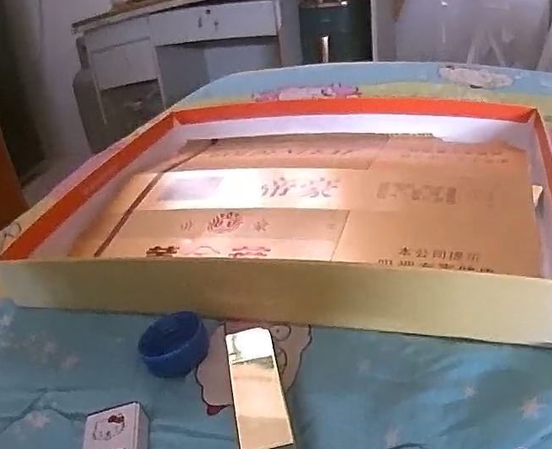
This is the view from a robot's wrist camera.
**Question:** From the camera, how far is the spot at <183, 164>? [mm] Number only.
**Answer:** 399

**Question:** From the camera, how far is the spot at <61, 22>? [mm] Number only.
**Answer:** 2553

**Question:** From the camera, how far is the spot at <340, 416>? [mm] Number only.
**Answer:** 173

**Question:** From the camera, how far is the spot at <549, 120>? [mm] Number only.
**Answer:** 426

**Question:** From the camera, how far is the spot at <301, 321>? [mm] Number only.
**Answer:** 220

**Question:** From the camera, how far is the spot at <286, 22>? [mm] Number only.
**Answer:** 1769

